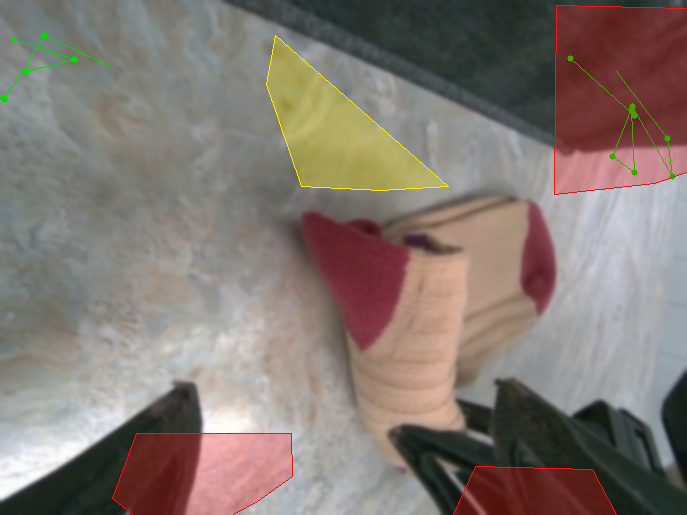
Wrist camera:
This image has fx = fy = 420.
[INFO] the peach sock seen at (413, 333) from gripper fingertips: 47 mm
